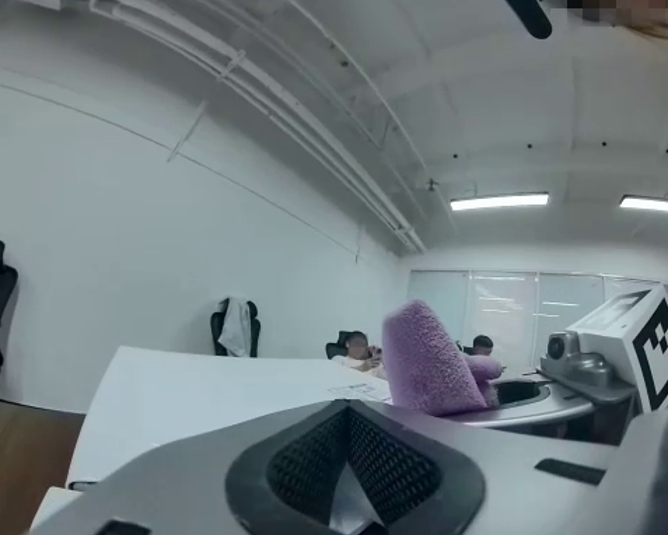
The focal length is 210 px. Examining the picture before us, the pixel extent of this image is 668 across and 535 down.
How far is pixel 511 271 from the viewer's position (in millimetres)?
2770

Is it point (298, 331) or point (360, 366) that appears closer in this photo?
point (360, 366)

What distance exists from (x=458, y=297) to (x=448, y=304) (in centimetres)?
20.4

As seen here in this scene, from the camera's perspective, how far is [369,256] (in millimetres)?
3326

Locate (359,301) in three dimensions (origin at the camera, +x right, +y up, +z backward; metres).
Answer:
(0.368, -0.500, -3.045)

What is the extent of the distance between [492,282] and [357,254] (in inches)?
88.46

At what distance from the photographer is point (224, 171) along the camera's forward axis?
5.837ft

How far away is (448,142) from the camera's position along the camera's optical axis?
8.611 feet

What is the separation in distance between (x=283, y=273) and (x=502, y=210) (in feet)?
12.359

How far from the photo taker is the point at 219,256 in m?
1.704

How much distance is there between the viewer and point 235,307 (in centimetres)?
166.4

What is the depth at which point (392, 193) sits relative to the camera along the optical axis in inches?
136.03

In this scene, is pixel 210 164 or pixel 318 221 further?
pixel 318 221

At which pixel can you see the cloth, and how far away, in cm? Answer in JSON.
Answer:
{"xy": [427, 362], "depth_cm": 10.9}

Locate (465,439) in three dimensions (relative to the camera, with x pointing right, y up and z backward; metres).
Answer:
(0.046, -0.058, -0.051)

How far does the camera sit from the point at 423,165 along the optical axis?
2338 millimetres

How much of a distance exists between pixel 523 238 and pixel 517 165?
3.930 ft

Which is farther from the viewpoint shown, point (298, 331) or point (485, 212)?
point (485, 212)
